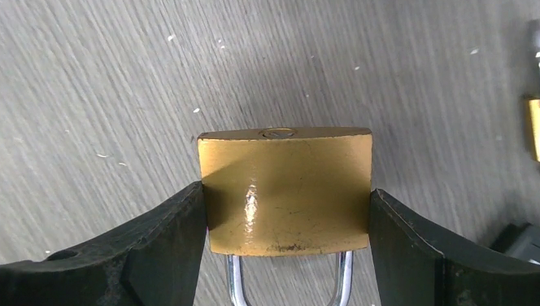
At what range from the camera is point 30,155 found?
0.623 ft

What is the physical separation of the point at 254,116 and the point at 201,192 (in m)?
0.051

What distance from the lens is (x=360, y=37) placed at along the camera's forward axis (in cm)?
15.5

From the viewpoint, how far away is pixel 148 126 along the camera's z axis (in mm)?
179

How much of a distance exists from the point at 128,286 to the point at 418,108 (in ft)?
0.463

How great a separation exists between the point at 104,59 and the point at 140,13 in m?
0.028

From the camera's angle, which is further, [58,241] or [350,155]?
[58,241]

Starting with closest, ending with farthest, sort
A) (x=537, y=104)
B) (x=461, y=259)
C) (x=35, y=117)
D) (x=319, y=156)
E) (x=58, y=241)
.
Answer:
(x=461, y=259) → (x=319, y=156) → (x=537, y=104) → (x=35, y=117) → (x=58, y=241)

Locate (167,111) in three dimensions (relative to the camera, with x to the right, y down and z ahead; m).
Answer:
(-0.049, -0.020, 0.175)

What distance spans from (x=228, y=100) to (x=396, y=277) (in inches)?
4.27

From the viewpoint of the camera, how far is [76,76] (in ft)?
0.570

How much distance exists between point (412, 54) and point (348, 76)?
30mm

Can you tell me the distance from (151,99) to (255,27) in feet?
0.200

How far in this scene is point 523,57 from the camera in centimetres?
15.1

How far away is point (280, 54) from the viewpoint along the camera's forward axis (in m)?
0.161

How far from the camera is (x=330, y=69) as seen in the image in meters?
0.161

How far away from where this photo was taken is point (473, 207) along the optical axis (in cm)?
17.6

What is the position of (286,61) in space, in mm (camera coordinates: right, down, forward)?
(8, -42, 162)

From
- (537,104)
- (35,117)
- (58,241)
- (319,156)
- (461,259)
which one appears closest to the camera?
(461,259)

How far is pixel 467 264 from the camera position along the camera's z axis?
6.8 centimetres

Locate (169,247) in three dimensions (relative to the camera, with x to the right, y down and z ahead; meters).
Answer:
(-0.029, 0.028, 0.104)

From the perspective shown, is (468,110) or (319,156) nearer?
(319,156)

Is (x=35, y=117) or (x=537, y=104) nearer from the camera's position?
(x=537, y=104)
